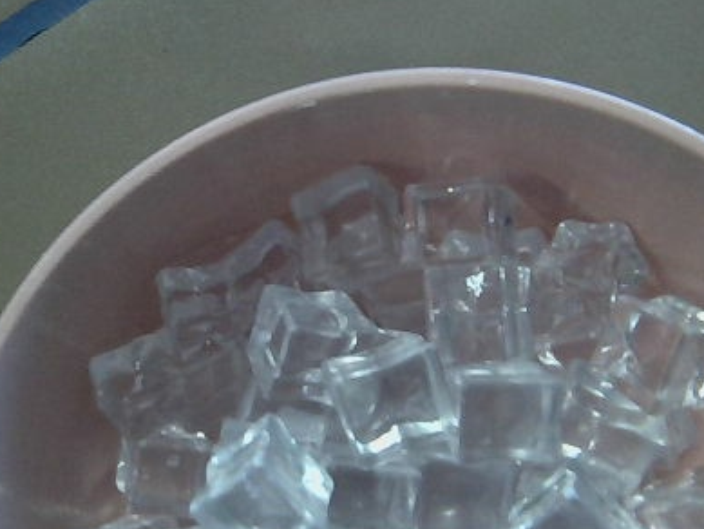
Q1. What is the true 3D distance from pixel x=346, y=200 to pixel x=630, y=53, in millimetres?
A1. Between pixel x=346, y=200 and pixel x=630, y=53, the distance is 113 mm.

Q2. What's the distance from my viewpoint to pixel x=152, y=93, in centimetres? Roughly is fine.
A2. The depth of pixel x=152, y=93 is 26 cm.

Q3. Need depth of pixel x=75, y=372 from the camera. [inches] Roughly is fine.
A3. Measured from the camera, pixel x=75, y=372 is 8 in away.

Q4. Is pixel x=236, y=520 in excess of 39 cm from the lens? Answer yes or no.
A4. No

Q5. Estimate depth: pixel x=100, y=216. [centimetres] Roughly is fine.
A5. Pixel x=100, y=216 sits 16 cm from the camera.

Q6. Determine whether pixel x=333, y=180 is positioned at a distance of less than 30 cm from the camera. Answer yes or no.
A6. Yes

